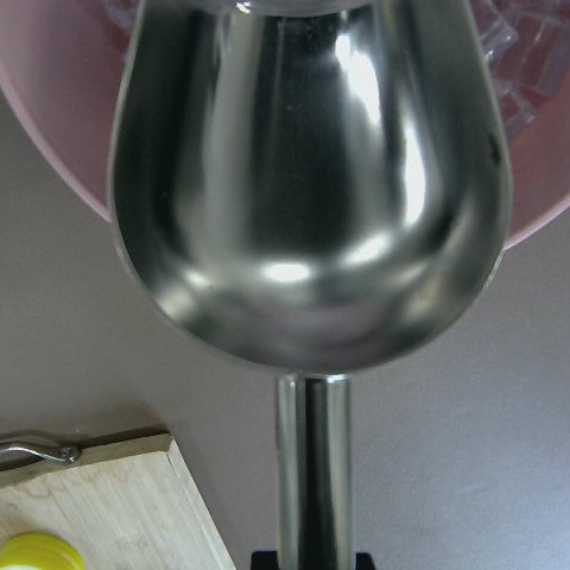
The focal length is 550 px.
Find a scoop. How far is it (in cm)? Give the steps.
Location: (311, 169)
Endpoints: (143, 285), (483, 285)
Size in pixels = 483 - 143 = 340 px
Real size ~ 8.2 cm
Distance from the camera = focal length * real size / size in pixels = 550 * 8.2 / 340 = 13.3 cm
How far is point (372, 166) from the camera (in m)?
0.123
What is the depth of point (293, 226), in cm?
12.4
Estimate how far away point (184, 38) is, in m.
0.125
